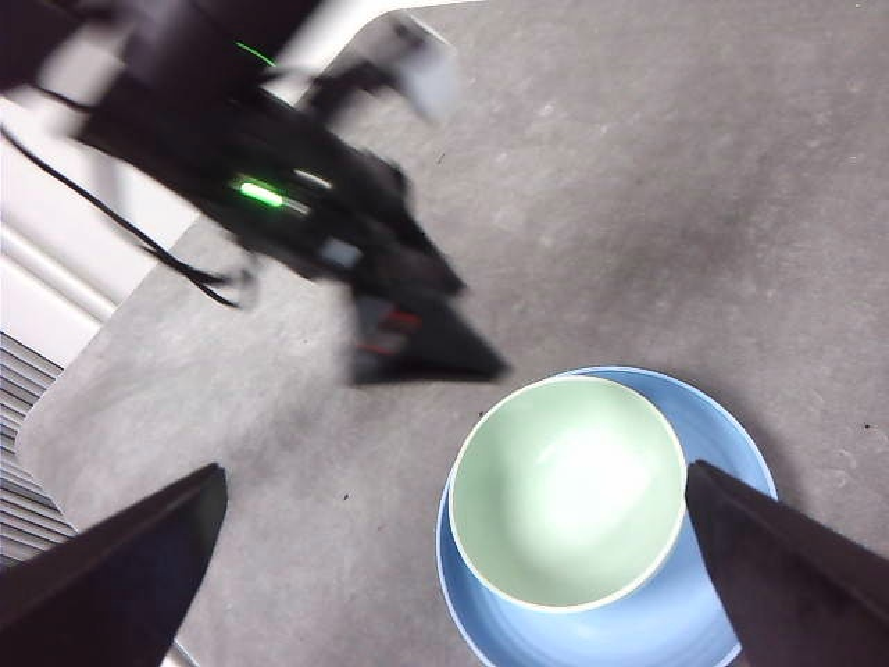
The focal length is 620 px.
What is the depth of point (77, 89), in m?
0.228
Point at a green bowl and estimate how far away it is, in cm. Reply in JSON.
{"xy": [566, 499], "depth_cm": 39.9}
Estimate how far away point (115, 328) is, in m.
0.757
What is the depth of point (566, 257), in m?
0.516
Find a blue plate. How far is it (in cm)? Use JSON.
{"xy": [671, 624], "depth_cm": 33.7}
